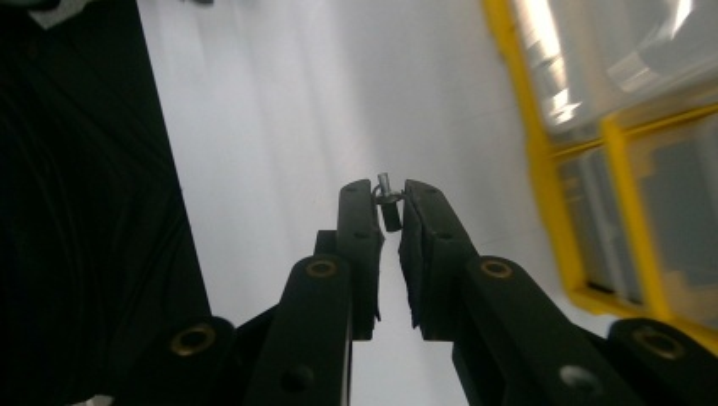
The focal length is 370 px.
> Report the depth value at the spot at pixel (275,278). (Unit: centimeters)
Somewhere near 35.8 centimeters.
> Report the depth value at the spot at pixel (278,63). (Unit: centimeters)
Somewhere near 36.1 centimeters.
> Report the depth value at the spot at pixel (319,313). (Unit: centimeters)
Somewhere near 6.2 centimeters.
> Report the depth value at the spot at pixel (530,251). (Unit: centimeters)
Somewhere near 35.3 centimeters.
